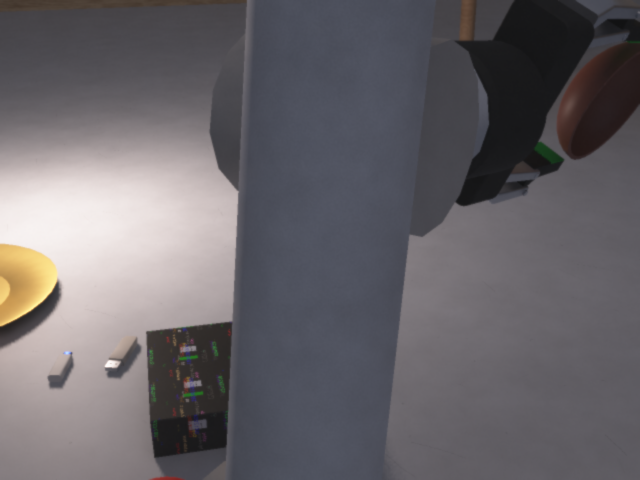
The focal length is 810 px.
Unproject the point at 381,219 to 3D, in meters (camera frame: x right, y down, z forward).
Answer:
(0.022, -0.007, 0.282)

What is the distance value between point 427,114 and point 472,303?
1.735 feet

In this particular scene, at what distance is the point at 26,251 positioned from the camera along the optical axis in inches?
36.79

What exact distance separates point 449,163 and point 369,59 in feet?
0.39

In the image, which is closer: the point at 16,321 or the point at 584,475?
the point at 584,475

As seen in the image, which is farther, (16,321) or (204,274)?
(204,274)

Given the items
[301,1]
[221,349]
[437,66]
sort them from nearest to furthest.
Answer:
[301,1] < [437,66] < [221,349]

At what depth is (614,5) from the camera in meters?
0.46

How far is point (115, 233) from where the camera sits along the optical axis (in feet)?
3.33

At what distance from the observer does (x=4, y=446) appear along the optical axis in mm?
636

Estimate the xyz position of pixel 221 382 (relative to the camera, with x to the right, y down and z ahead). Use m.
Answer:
(-0.080, 0.115, 0.653)

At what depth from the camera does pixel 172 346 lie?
0.70m

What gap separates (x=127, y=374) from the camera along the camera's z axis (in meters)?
0.73

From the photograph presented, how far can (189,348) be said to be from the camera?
27.58 inches

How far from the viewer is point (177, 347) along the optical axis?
70.2 centimetres

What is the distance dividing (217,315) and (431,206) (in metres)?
0.49

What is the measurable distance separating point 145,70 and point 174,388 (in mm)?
1360
